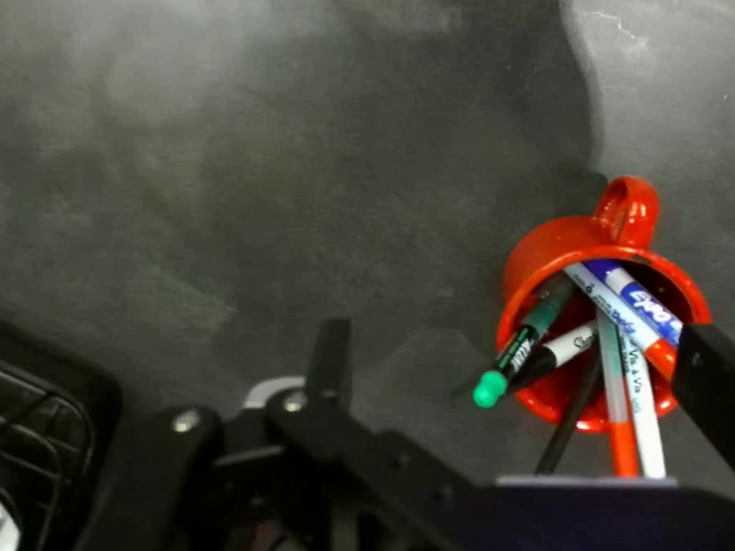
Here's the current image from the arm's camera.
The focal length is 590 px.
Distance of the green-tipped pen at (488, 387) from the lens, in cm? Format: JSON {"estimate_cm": 23.1}
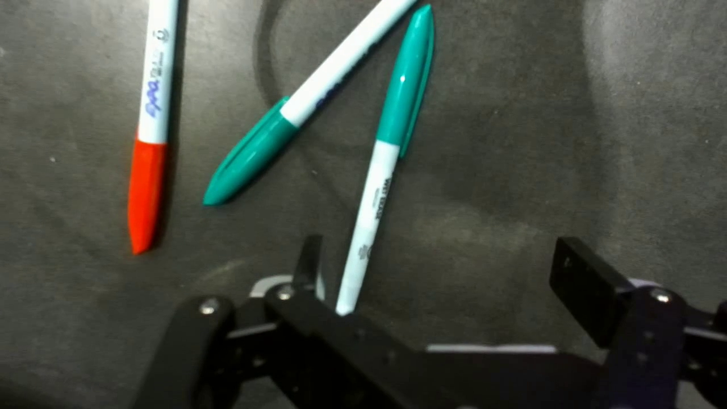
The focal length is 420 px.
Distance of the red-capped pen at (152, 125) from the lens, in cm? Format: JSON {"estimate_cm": 16.8}
